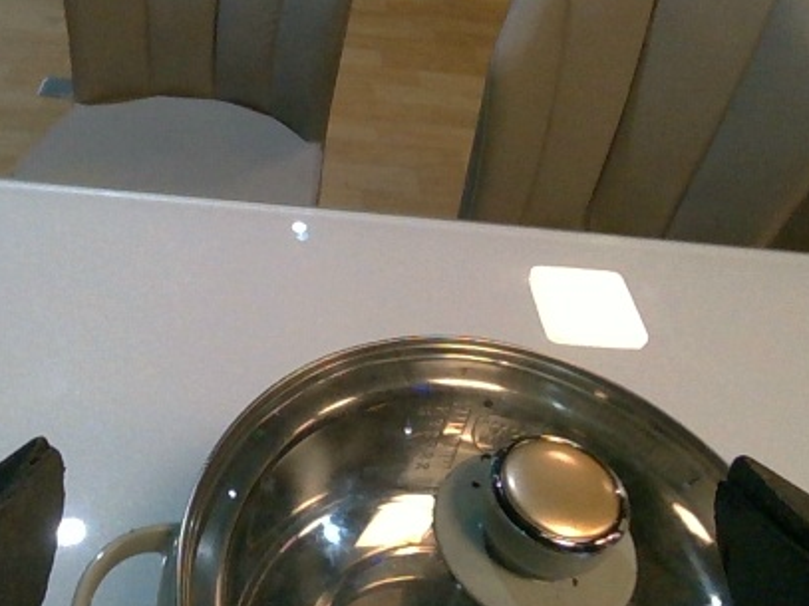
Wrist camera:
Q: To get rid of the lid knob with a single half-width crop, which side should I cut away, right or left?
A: right
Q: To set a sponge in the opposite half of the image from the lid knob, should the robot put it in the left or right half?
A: left
